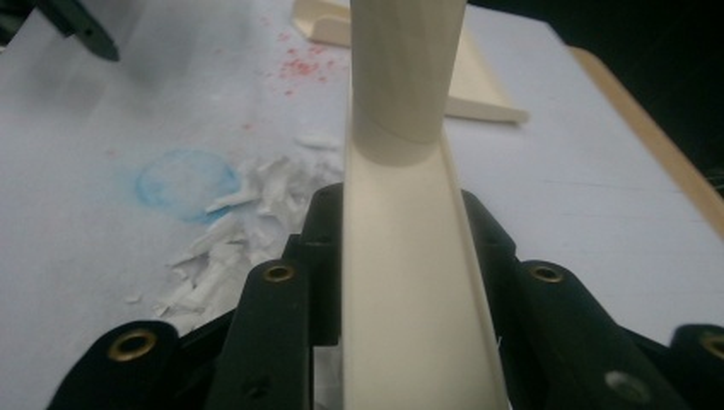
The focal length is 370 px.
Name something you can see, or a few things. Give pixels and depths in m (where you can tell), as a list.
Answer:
- scraps (248, 212): 0.183 m
- handle (405, 70)

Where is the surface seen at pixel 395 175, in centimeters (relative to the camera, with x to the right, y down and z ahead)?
(0.8, -0.7, 9.2)

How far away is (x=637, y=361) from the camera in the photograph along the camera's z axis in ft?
0.171

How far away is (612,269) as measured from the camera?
0.778 ft

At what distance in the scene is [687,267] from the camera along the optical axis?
0.260m

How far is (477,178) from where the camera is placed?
9.92 inches

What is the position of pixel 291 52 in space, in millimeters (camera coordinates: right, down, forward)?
(-52, -114, 276)

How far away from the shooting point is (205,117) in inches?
8.45

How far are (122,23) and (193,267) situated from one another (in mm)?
188

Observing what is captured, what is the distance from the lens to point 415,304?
7.3 cm

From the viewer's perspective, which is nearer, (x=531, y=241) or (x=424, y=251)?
(x=424, y=251)

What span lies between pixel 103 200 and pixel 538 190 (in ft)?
0.858

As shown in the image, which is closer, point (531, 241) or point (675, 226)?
point (531, 241)

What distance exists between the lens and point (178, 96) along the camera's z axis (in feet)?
0.716

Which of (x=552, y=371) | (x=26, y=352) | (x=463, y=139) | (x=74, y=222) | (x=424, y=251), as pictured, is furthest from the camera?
(x=463, y=139)

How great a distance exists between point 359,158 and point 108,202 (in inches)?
5.35

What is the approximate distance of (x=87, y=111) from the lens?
0.636 ft

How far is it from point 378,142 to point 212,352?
0.195ft
